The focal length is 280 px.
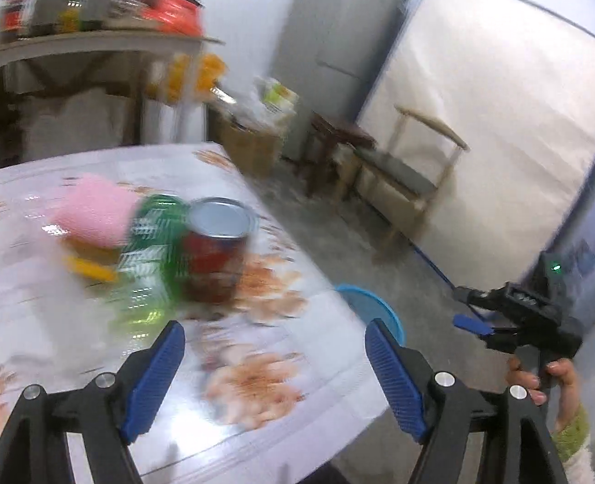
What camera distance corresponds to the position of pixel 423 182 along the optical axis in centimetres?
128.7

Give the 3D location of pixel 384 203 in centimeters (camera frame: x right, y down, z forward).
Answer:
(55.8, -24.4, 173.2)

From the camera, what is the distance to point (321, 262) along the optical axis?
121.1 cm

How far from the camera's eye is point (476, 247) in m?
1.314

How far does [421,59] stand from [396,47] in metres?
0.237

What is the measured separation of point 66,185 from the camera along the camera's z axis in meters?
0.337

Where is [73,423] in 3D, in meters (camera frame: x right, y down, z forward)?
(-0.064, 0.053, 0.049)

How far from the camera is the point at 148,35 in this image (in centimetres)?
50.1

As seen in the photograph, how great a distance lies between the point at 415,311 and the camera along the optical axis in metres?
1.165

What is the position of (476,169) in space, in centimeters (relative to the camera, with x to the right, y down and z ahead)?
(98.2, -39.7, 128.2)

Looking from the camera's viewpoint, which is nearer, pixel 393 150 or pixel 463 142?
pixel 463 142

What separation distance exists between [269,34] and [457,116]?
1.502 meters

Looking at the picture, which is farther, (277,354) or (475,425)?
(277,354)

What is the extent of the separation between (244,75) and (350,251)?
1607 mm

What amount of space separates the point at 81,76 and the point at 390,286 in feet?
6.508

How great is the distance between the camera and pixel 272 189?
5.209ft

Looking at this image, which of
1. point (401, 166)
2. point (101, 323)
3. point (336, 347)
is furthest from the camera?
point (401, 166)

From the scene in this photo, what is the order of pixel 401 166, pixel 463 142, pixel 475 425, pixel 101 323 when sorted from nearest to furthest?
pixel 475 425 → pixel 101 323 → pixel 463 142 → pixel 401 166

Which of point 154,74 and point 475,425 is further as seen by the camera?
point 154,74

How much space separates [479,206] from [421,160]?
450 millimetres

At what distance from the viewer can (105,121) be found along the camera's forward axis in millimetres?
988

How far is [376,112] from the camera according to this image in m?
1.746

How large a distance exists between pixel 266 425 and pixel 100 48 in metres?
0.858
